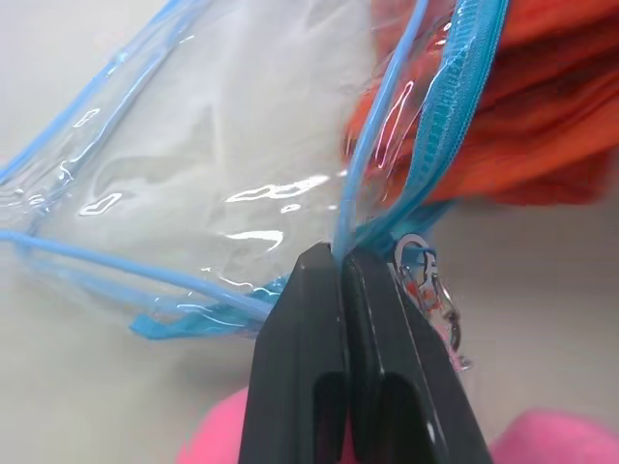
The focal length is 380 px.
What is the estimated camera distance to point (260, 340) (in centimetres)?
6.3

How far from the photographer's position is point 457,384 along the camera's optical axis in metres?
0.058

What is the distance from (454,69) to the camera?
0.092 m

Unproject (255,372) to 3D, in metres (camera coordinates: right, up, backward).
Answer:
(-0.008, -0.022, -0.059)

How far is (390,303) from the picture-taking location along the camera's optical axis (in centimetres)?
6.7

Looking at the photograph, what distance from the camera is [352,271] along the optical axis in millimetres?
77

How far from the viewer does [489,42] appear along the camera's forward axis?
0.298 ft

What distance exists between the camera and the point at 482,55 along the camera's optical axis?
91mm

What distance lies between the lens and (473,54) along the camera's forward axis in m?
0.091

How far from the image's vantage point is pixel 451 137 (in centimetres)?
9.1
